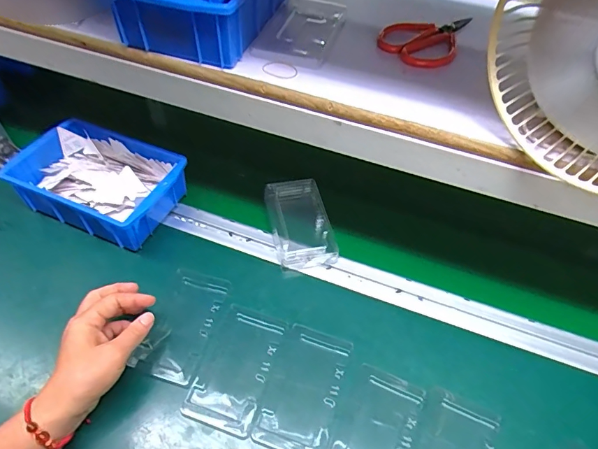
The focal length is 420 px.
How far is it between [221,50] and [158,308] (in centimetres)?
29.7

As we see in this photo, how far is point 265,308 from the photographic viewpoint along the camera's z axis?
0.49m

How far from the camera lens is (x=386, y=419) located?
16.73 inches

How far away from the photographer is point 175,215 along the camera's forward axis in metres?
0.58

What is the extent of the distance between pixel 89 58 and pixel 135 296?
0.846ft

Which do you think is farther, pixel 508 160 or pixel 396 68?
pixel 396 68

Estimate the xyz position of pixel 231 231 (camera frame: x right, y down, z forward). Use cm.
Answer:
(-9.3, 1.0, 57.4)

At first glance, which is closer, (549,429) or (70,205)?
(549,429)

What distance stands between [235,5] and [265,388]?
372mm

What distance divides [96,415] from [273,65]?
1.291 feet

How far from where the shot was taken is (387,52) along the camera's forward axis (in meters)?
0.45

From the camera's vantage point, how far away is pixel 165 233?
0.56m

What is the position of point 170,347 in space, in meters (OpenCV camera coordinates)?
(-0.144, 0.139, 0.470)

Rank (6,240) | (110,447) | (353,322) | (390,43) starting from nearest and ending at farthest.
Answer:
(110,447)
(390,43)
(353,322)
(6,240)

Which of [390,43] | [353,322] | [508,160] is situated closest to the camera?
[508,160]

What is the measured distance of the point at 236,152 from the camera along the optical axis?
2.064 ft

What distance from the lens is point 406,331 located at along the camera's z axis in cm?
49.8

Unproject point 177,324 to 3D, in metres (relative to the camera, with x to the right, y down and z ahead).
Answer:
(-0.142, 0.117, 0.490)

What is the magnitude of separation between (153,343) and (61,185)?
24.2cm

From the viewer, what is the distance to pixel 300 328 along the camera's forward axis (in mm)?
479

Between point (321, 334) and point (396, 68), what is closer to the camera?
point (396, 68)

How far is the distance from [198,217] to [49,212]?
0.20 m

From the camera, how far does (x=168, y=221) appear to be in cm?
57.1
